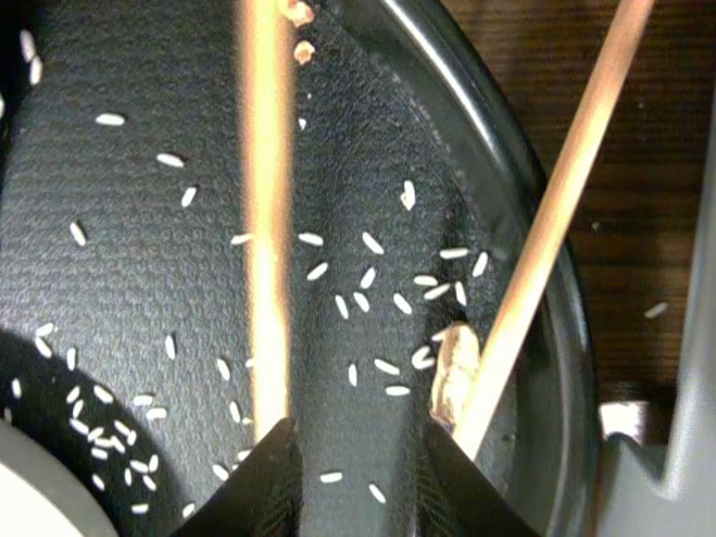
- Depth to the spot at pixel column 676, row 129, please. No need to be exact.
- around 12 cm
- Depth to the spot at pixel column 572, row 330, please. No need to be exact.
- around 12 cm
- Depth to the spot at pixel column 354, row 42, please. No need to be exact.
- around 11 cm
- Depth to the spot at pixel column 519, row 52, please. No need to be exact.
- around 12 cm
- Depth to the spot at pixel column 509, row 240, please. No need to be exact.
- around 13 cm
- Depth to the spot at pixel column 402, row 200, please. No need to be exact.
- around 13 cm
